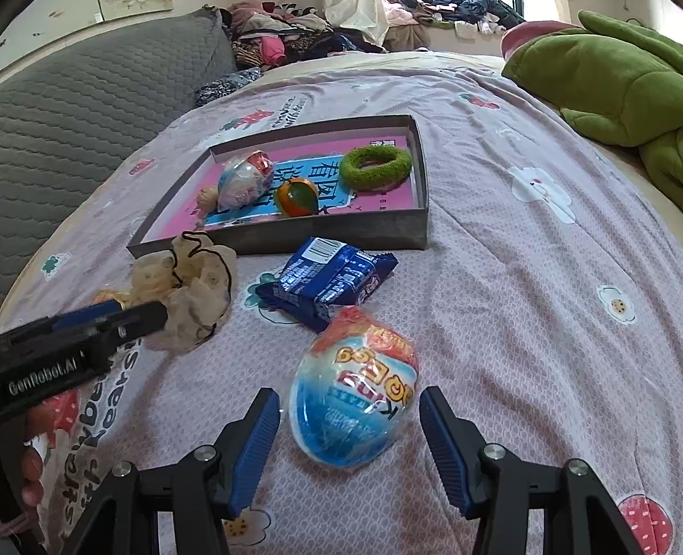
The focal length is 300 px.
(1) What depth would a depth sensor at the camera report for the spot at (452, 356)?
Solution: 15 centimetres
(2) What depth would a depth sensor at the camera report for the spot at (181, 161)?
Solution: 47 centimetres
(3) What depth would a depth sensor at the camera report for the spot at (185, 471)?
Solution: 6 centimetres
(4) What depth would a depth sensor at the camera report for the spot at (391, 332)?
Solution: 12 centimetres
